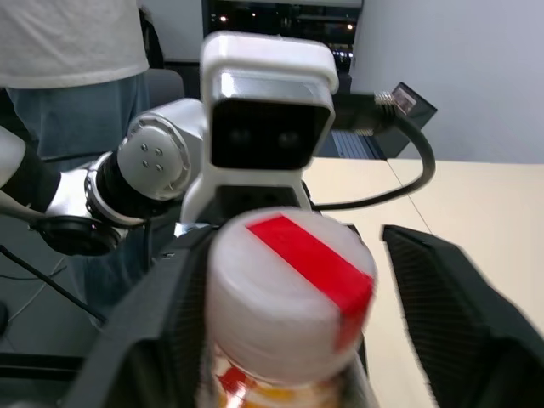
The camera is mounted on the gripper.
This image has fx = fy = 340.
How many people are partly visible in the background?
One

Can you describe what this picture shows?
A container with a white lid is seen up close between dark gripper fingers, with a white robot arm, a pale table and a person standing behind it.

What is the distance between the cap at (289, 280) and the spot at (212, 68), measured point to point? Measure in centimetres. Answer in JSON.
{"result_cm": 7.1}

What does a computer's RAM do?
Temporarily holds data in use

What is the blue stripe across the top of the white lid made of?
The stripe is red, and looks like tape.

